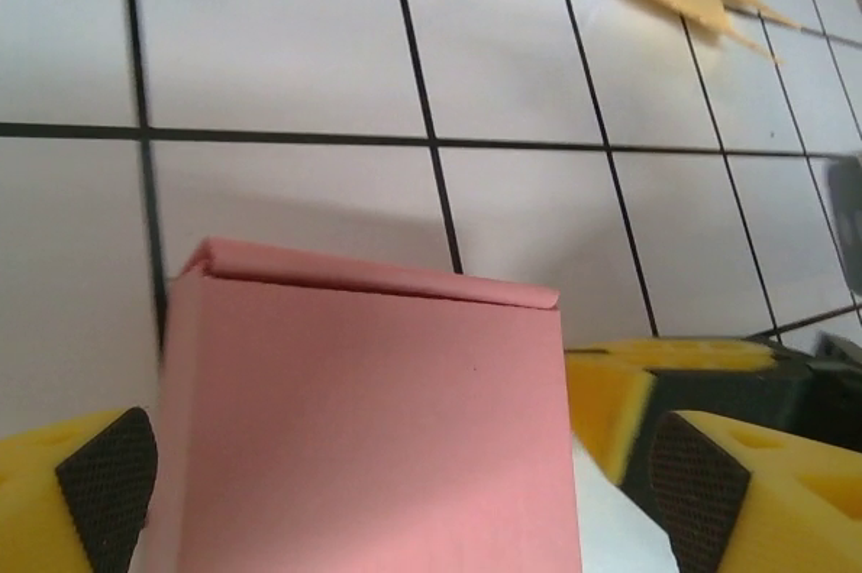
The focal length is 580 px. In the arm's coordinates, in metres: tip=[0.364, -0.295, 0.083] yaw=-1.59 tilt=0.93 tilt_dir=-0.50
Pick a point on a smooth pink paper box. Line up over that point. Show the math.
Smooth pink paper box: at (364, 417)
Going straight down, the gripper lands at: (320, 433)
Error right in the picture ≈ 0.011 m
Error up in the picture ≈ 0.003 m
Picture right, in the arm's axes = (cos(yaw), sin(yaw)) = (cos(-1.59), sin(-1.59)) = (-0.019, -1.000)
Picture up, in the arm's axes = (-sin(yaw), cos(yaw)) = (1.000, -0.019)
Move = error right · picture right + error up · picture up = 0.011 · (-0.019, -1.000) + 0.003 · (1.000, -0.019) = (0.003, -0.011) m
New position = tip + move = (0.364, -0.295) + (0.003, -0.011) = (0.367, -0.306) m
Length of the move = √(0.003² + (-0.011)²) = 0.011 m
Lined up before the move (within 0.02 m)? 0.011 < 0.02, so yes
